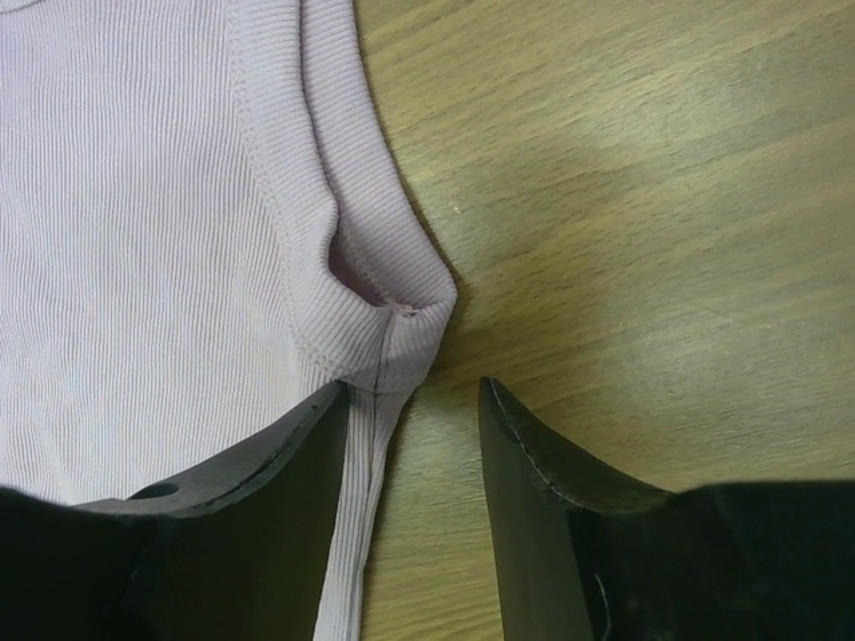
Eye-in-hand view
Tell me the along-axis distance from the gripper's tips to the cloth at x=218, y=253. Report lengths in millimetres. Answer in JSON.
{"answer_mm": 44}
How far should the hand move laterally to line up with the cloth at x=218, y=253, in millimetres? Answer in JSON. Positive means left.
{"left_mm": 62}
